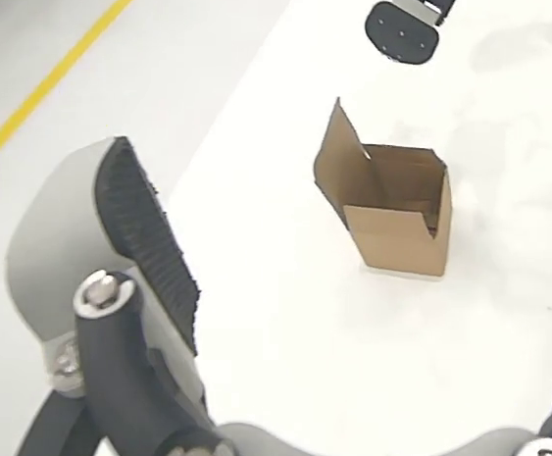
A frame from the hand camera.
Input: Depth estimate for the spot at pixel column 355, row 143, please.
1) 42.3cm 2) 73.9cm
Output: 1) 42.3cm
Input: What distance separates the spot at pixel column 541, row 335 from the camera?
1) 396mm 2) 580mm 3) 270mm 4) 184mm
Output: 1) 396mm
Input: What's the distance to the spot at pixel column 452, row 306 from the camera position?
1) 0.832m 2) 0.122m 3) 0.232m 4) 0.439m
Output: 4) 0.439m
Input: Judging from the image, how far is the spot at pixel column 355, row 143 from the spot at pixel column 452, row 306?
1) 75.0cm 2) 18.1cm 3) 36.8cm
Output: 2) 18.1cm
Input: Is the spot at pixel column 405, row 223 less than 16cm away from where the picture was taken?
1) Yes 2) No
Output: 2) No
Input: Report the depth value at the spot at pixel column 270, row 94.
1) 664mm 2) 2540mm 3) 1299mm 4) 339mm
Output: 1) 664mm
